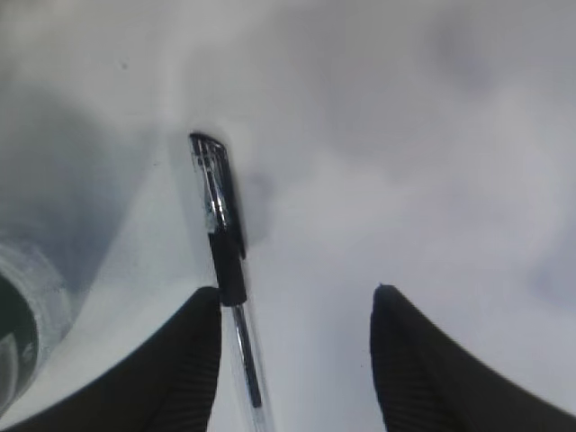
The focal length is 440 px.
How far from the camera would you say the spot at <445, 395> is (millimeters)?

71

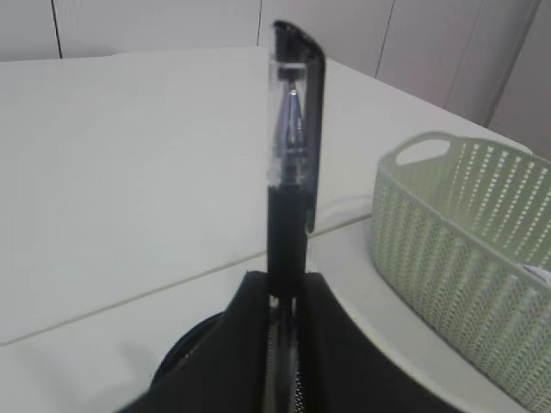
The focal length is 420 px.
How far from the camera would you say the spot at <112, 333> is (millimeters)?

268

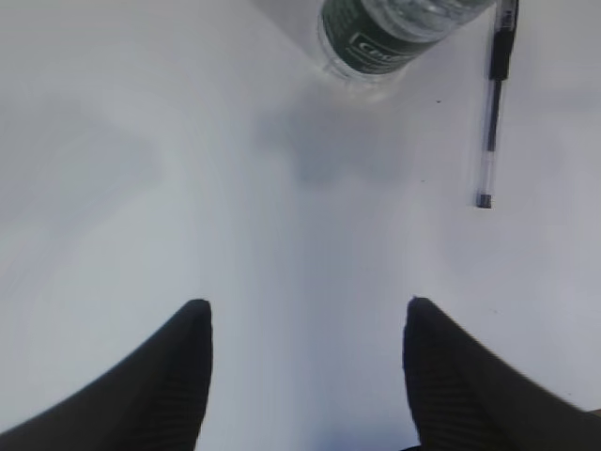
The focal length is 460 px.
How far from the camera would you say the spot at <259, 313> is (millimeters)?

282

